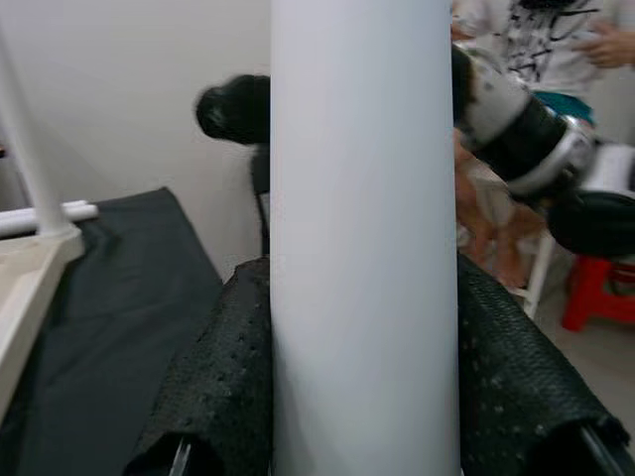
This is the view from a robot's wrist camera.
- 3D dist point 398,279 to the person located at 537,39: 1.141 metres
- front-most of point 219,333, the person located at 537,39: Point 219,333
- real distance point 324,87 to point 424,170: 0.022 metres
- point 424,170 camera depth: 0.068 metres
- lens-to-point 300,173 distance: 0.070 metres
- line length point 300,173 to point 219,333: 0.030 metres
